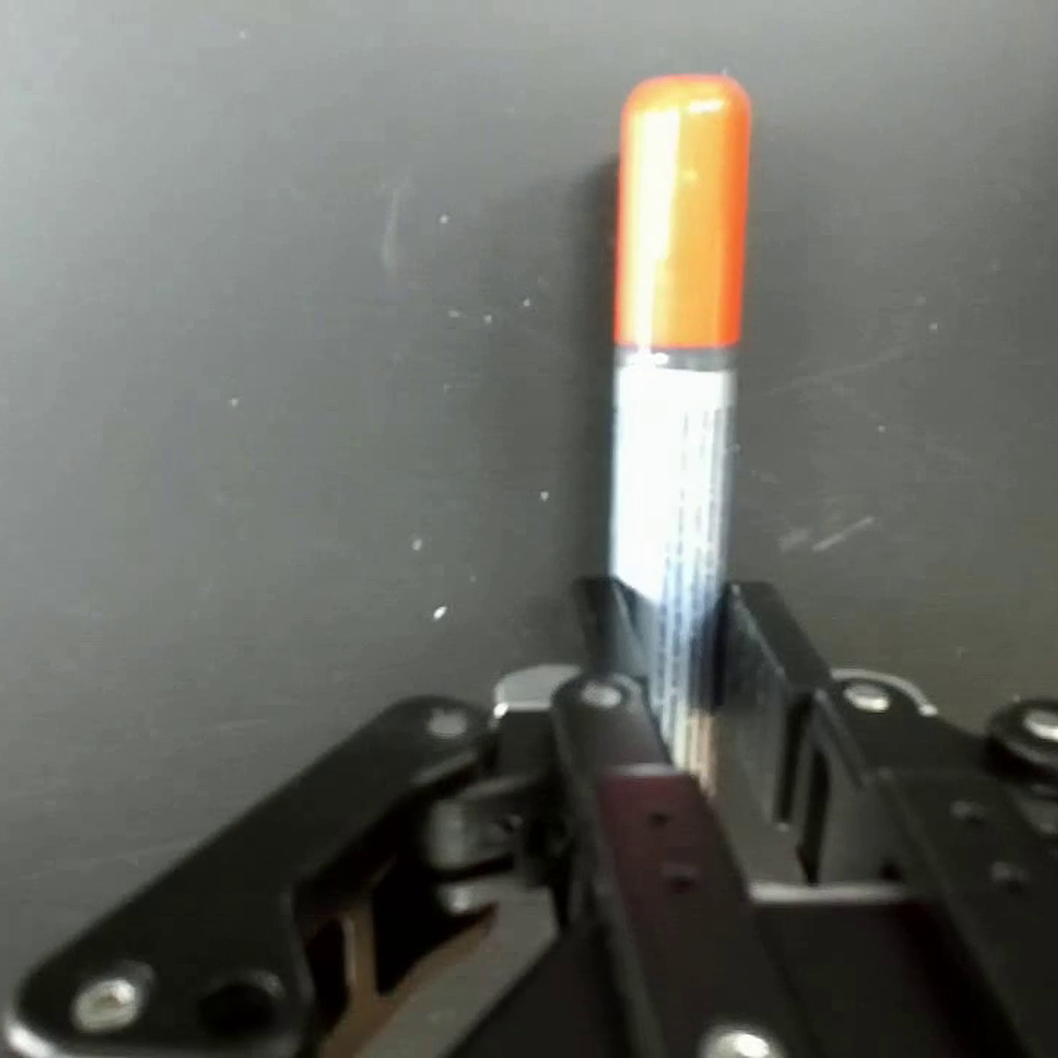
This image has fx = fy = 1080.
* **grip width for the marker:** 0.7 inches.
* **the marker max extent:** 3.6 inches.
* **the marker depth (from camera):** 6.2 inches.
